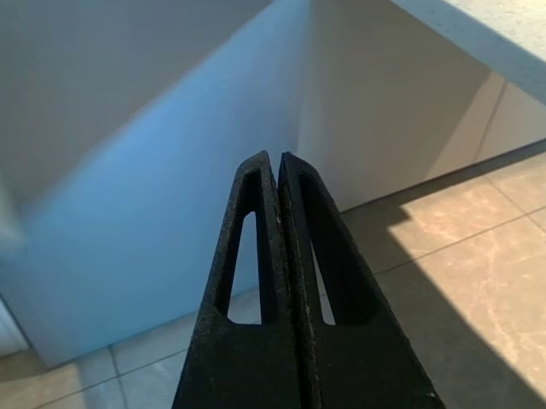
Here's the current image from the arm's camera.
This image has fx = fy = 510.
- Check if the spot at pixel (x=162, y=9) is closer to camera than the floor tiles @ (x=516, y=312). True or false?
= true
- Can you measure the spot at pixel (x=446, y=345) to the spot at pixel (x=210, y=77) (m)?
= 0.835
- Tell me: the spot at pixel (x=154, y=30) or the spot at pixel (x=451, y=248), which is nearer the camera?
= spot at pixel (x=154, y=30)
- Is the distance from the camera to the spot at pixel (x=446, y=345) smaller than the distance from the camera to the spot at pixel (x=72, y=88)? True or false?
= false
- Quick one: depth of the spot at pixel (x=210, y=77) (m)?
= 0.816
